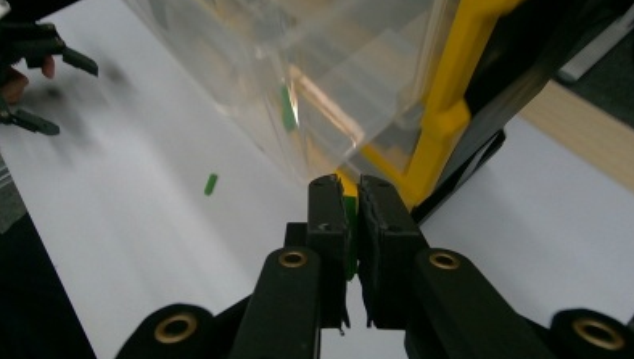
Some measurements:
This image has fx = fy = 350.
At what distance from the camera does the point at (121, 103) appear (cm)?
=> It's 46.8 centimetres away.
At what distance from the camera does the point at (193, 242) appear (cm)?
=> It's 37.0 centimetres away.
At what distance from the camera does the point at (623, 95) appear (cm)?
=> It's 125.6 centimetres away.
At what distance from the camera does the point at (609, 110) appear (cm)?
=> It's 123.5 centimetres away.
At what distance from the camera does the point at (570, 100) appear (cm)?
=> It's 44.4 centimetres away.
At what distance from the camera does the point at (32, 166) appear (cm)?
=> It's 43.5 centimetres away.
